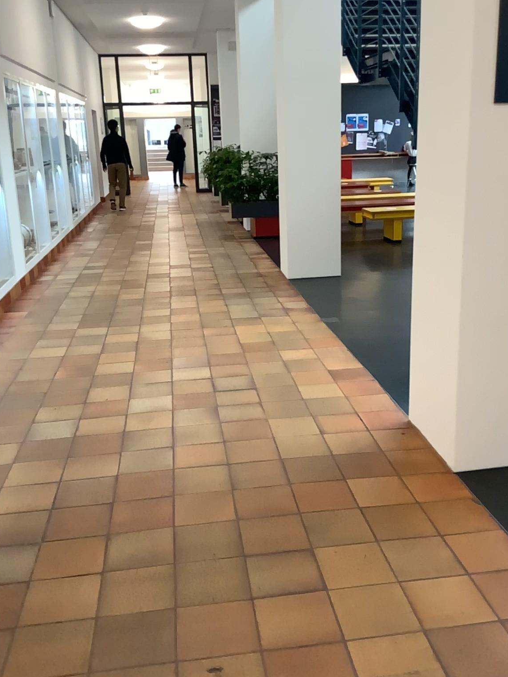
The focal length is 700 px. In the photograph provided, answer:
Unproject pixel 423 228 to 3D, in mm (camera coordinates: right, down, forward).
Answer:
(794, -517, 3256)

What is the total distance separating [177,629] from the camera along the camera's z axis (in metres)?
2.24

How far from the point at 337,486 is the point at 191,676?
122cm

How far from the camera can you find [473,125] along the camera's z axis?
277cm

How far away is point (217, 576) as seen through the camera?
8.19 feet

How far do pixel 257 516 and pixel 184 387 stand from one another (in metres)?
1.61

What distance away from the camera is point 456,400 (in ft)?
10.1

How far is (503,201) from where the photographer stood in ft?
9.38

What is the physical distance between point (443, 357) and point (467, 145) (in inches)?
38.5

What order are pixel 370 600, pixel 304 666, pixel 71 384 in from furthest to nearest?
pixel 71 384 > pixel 370 600 > pixel 304 666

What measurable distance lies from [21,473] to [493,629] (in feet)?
7.16

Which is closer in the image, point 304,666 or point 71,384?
point 304,666

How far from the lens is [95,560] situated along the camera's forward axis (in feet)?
8.60

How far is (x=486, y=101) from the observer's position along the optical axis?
8.98 feet

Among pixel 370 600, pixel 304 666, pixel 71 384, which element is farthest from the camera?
pixel 71 384

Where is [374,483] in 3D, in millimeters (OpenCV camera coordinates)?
(528, 640, 3097)

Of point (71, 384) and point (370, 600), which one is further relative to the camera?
point (71, 384)

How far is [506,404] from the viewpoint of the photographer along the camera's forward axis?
312cm

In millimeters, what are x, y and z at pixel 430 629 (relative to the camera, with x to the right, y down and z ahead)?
(543, 898, 2172)

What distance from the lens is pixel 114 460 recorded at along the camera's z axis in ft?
11.2

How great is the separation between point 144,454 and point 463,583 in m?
1.67

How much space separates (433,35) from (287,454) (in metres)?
1.99
